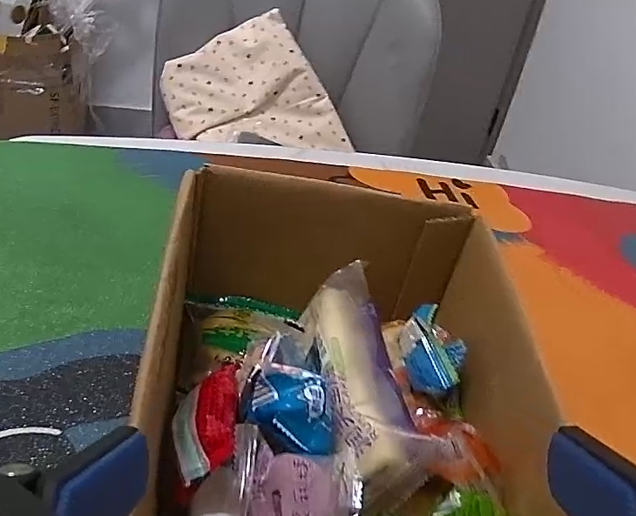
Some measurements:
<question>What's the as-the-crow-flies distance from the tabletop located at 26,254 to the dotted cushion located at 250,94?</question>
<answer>~69.1cm.</answer>
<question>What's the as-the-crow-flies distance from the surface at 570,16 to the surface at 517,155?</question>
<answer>~50.3cm.</answer>
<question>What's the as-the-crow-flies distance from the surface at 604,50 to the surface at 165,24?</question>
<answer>~122.0cm.</answer>
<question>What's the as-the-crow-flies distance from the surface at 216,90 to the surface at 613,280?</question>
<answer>~71.1cm.</answer>
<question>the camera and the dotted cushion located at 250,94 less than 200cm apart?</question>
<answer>Yes.</answer>
